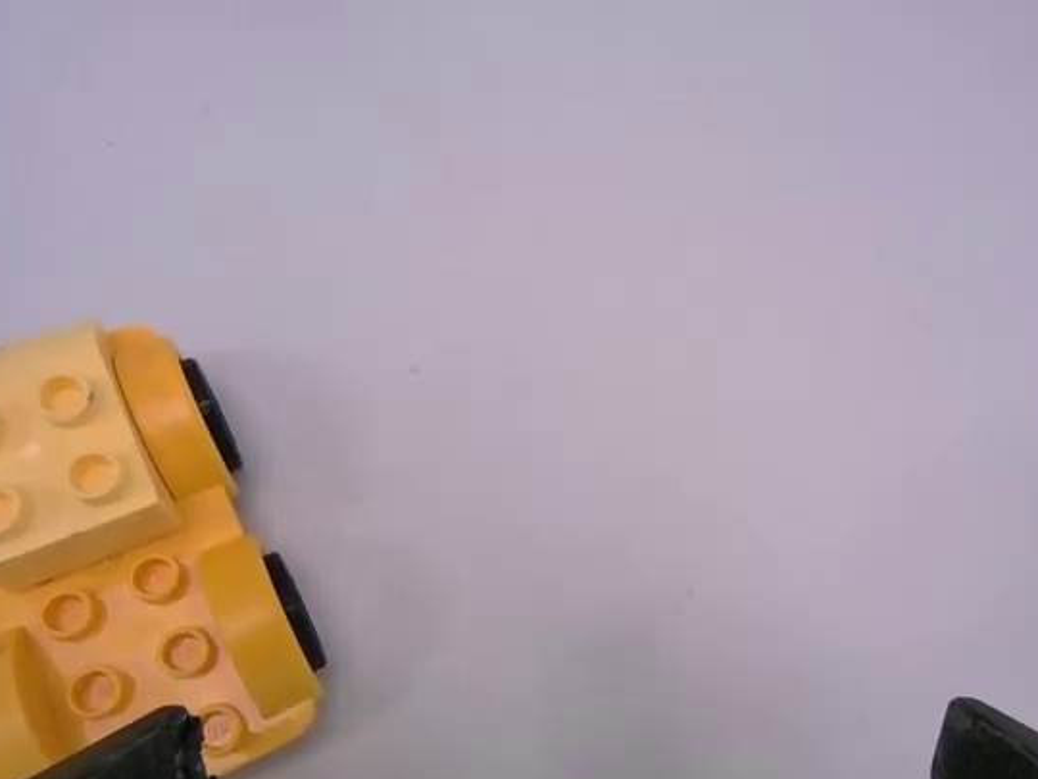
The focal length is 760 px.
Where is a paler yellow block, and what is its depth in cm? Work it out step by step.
Pixel: (54, 452)
Opposite edges: (4, 348), (77, 569)
Apparent size = sqrt((77 - 4)^2 + (569 - 348)^2) = 233 px
Physical size: about 4.3 cm
Depth = focal length * physical size / apparent size = 760 * 4.3 / 233 = 14.0 cm
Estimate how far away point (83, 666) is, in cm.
13.8
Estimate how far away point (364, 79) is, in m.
0.221
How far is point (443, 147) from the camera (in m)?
0.220
